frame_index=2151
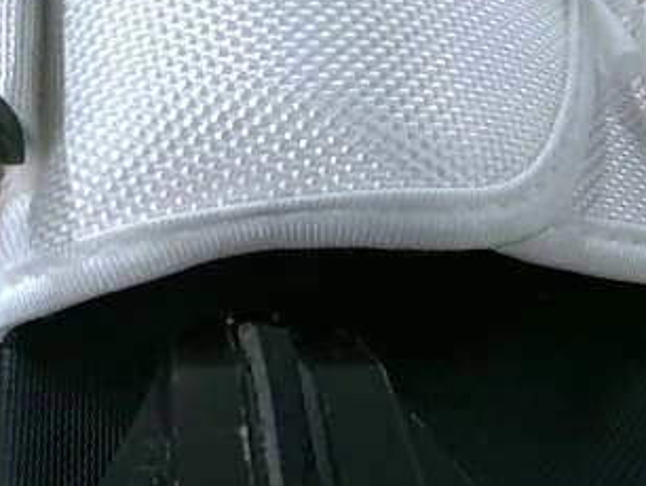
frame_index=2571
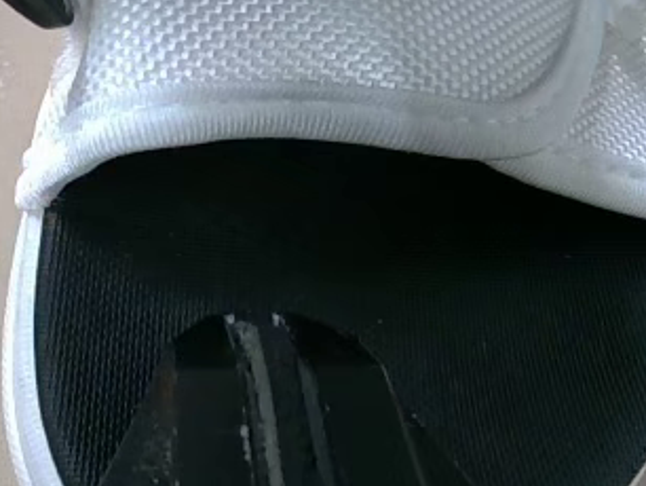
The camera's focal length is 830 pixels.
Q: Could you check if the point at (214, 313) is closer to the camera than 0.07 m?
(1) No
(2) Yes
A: 1
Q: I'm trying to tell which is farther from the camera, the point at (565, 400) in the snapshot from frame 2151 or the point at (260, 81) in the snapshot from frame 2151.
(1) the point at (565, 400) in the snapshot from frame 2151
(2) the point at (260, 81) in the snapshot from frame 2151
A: 1
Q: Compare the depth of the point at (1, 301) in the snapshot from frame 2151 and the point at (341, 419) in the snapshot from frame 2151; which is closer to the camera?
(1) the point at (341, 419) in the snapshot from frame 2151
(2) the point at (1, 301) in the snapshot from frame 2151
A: 1
